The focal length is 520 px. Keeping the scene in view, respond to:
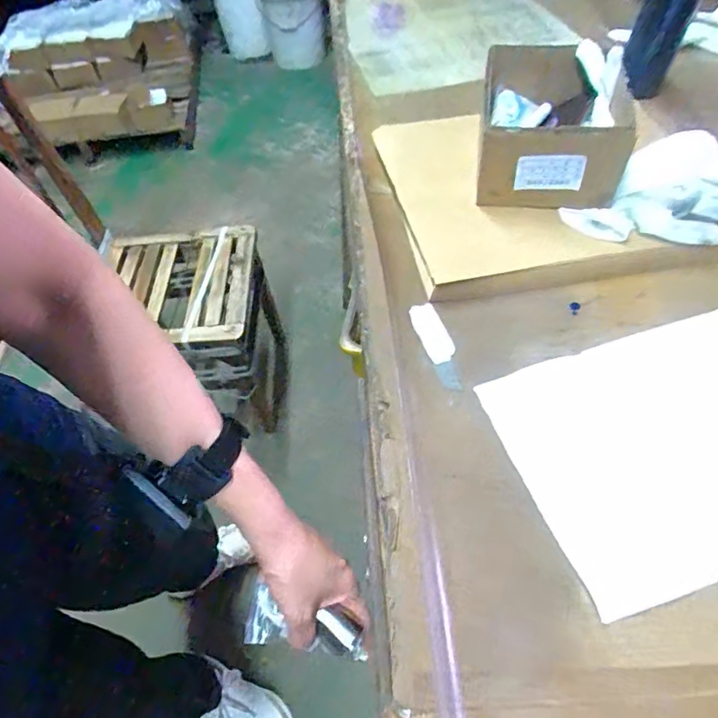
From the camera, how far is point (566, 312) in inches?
21.10

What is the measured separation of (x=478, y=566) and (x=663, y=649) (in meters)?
0.128

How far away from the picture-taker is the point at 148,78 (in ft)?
7.119

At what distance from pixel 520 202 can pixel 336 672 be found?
101.3 cm

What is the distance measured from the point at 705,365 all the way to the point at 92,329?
1.715ft

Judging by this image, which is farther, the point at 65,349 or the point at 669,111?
the point at 669,111

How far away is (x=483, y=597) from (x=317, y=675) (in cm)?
90.4

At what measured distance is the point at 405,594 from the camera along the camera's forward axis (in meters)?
0.384

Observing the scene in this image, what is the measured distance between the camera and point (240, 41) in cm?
249.0

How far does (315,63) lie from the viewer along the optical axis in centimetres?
210.2

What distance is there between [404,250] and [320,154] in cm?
145.2

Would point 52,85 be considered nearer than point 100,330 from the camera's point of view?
No

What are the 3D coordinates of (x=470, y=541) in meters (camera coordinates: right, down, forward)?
(0.086, 0.141, 0.403)

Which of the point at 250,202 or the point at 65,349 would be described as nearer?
the point at 65,349

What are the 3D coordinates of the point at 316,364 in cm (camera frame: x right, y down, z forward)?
(-12.7, 1.6, 156.0)

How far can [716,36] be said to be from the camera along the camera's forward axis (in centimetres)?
84.8

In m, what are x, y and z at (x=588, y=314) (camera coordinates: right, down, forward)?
(0.235, -0.046, 0.533)

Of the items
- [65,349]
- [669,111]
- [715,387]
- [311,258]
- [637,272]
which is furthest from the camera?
[311,258]

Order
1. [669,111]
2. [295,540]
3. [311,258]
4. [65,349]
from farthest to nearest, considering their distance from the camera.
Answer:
[311,258] > [669,111] > [295,540] > [65,349]

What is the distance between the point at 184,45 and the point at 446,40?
1.908 m

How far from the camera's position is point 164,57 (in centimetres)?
220.6

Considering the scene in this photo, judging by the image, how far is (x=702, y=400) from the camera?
1.607 feet

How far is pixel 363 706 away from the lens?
106.6 centimetres
